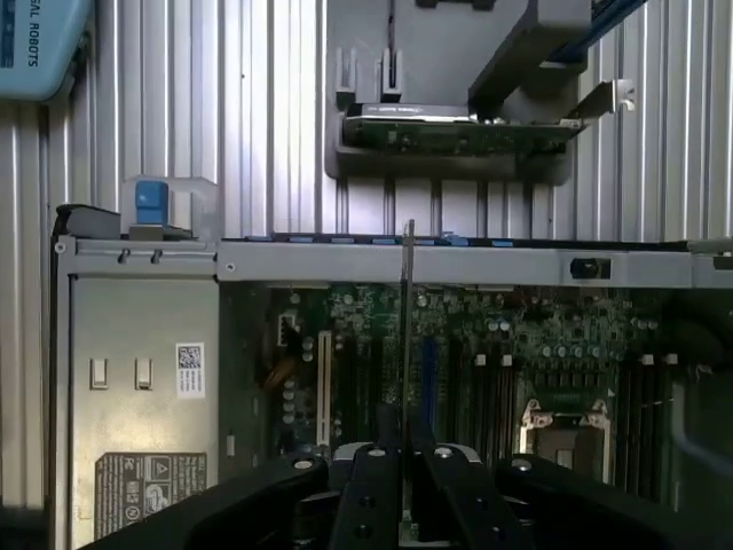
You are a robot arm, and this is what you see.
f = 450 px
Prompt: Give the pixel coordinates of the motherboard. Write "None" for anything that's not in the picture.
Response: x=551, y=332

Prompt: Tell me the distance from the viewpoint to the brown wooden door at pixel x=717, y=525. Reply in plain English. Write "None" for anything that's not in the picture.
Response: None

Prompt: Say the depth of point x=309, y=418. Reply in plain English.
Response: About 35.5 cm.

Prompt: Please tell me the depth of point x=162, y=499 as seen from the camera. Reply in plain English.
Response: Approximately 20.6 cm.

